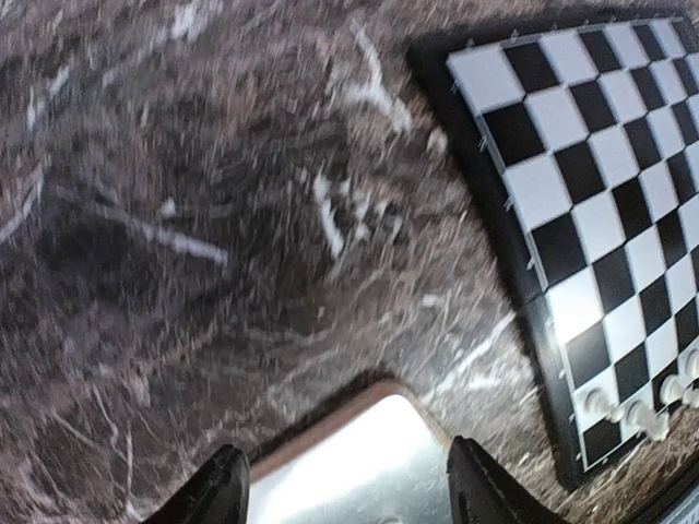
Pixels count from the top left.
> So how far away from us is pixel x=48, y=480 in this picture, in inches?
Pixel x=48, y=480 is at a depth of 7 inches.
> Find the depth of pixel x=438, y=268. I need it in inches.
The distance between the lens and pixel x=438, y=268 is 7 inches.
> How much is the distance from pixel x=478, y=409 to pixel x=438, y=268, in inches?
Pixel x=438, y=268 lies at a distance from pixel x=478, y=409 of about 3 inches.
> i need the depth for pixel x=161, y=109
I need it in inches.
Pixel x=161, y=109 has a depth from the camera of 7 inches.
